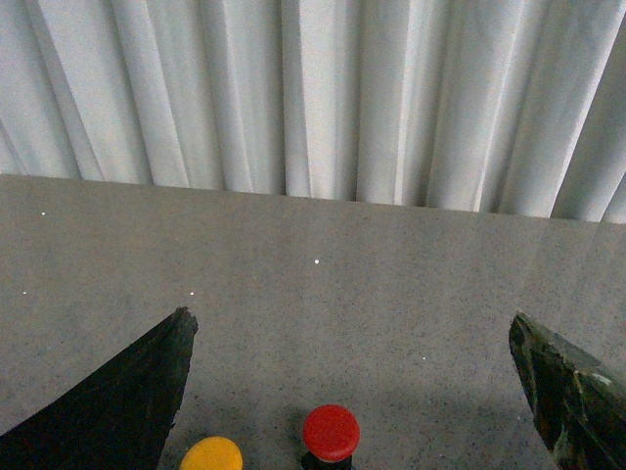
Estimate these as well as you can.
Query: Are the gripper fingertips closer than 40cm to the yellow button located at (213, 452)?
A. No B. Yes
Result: B
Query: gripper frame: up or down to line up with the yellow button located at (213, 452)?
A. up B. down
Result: B
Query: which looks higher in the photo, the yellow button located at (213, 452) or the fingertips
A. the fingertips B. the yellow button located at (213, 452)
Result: A
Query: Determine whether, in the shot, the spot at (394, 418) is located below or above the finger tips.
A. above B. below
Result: B
